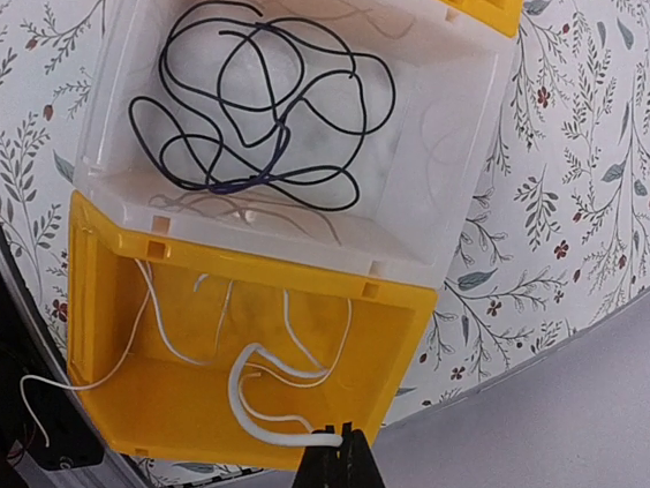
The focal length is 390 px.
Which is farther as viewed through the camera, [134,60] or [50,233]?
[50,233]

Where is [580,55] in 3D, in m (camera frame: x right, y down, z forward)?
(0.200, -0.148, 0.239)

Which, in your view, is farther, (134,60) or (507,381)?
(507,381)

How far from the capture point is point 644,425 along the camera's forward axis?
25.8 cm

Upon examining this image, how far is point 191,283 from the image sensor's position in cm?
22.5

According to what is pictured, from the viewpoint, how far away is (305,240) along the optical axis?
154mm

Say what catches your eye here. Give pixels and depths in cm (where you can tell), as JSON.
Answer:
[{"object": "white cable", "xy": [234, 392]}, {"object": "outer yellow bin", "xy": [101, 282], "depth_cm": 17.8}]

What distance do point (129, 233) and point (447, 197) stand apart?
0.131 metres

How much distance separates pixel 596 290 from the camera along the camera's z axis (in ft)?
1.041

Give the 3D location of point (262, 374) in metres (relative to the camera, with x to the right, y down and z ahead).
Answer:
(-0.042, 0.087, 0.251)

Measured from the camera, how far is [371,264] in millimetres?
162

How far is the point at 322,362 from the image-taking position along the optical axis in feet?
0.847

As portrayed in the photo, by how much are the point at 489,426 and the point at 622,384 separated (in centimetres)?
15.6

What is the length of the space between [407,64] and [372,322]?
5.83 inches

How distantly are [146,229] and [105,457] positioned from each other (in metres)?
0.239

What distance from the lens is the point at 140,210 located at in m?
0.134

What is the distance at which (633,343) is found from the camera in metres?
0.353

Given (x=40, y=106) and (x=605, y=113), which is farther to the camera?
(x=605, y=113)
